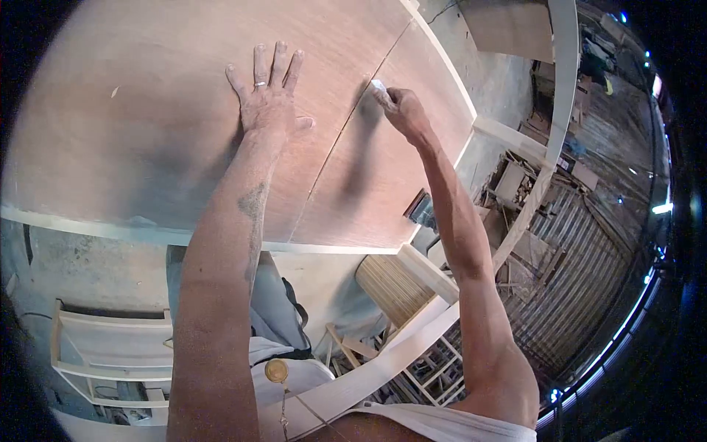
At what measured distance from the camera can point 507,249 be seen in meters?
0.614

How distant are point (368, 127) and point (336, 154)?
92 mm

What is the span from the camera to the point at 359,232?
0.626 m

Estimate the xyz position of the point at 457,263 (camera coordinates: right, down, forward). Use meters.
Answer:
(0.166, 0.057, 0.308)

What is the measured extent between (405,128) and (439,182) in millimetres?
100

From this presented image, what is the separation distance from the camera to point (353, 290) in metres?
2.122

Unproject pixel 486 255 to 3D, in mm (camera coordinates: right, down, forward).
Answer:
(210, 43, 290)

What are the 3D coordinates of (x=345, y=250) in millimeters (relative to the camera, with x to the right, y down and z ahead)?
(-3, 71, 657)

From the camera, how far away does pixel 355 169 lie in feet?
1.596

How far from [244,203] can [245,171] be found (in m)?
0.038

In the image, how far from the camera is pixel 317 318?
196.1 cm

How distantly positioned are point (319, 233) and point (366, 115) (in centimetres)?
28.4

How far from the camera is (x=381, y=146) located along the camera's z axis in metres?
0.491

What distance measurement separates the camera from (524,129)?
2.260m

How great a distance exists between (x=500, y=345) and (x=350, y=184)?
1.397ft

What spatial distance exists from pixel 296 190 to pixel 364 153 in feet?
0.564

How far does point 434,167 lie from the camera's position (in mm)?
316

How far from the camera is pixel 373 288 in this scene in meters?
1.746
